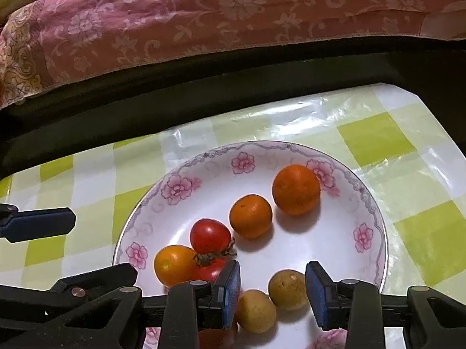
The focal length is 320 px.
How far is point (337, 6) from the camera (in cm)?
27.4
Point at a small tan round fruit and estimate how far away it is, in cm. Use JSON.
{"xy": [287, 285], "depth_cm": 18.3}
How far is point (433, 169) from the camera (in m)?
0.252
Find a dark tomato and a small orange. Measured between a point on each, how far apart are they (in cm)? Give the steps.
Dark tomato: at (210, 236), depth ≈ 21.3 cm
Small orange: at (297, 185), depth ≈ 22.0 cm
Difference in the image plane ≈ 6.8 cm
Depth difference = 22.0 − 21.3 = 0.7 cm
Distance = √(difference in the image plane² + depth difference²) = √(6.8² + 0.7²) = 6.8 cm
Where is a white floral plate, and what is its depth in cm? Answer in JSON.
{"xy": [342, 234], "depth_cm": 21.8}
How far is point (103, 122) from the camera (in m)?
0.320
